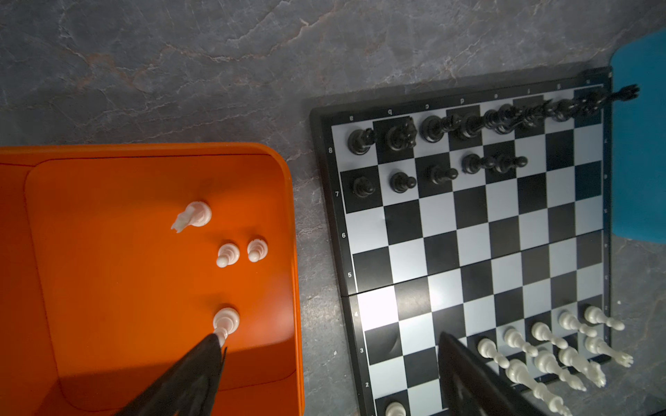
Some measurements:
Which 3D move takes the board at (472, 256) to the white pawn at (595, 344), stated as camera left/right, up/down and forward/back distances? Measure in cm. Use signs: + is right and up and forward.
14.0, -8.8, 2.6
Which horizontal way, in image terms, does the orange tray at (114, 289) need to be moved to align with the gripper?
right
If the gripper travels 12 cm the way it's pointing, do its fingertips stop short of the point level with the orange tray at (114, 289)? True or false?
False.
